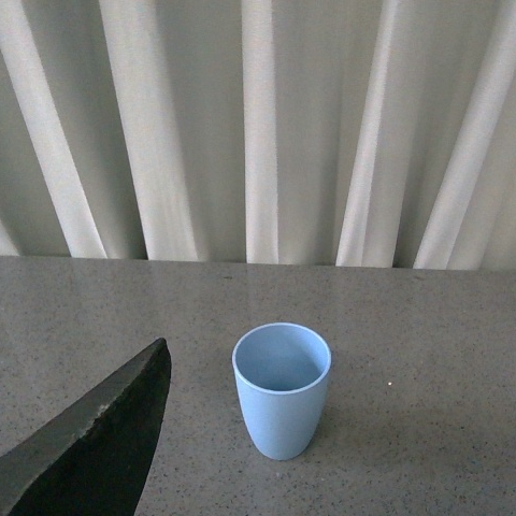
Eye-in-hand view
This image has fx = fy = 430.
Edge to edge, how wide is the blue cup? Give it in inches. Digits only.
2.7

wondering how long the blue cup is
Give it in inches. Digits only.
4.6

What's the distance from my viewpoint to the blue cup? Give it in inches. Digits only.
15.5

